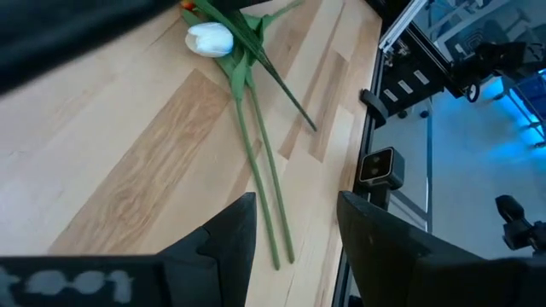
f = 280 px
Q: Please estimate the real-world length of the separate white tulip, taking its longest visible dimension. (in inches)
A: 1.8 inches
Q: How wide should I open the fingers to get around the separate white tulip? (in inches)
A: 1.2 inches
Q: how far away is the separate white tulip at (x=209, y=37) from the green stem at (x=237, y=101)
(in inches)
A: 2.6 inches
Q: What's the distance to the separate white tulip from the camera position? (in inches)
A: 10.2 inches
